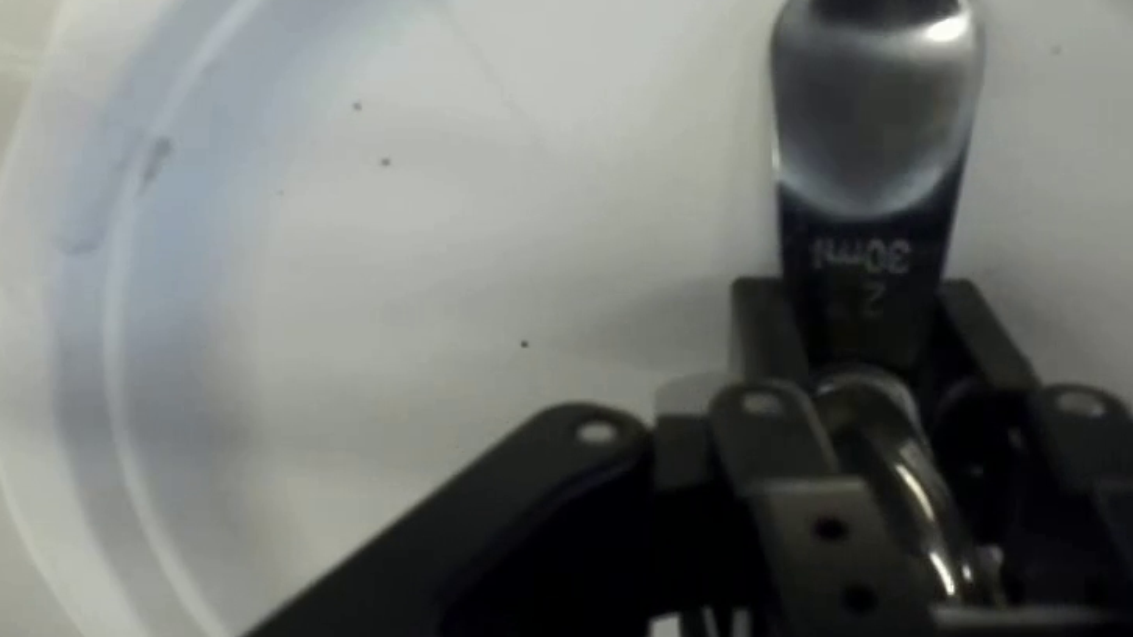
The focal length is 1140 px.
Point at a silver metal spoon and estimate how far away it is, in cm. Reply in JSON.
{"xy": [879, 58], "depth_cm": 15.1}
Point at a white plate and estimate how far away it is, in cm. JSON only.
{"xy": [387, 155], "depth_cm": 16.4}
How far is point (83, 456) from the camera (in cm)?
17.0
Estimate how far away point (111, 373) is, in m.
0.166
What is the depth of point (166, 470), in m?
0.179
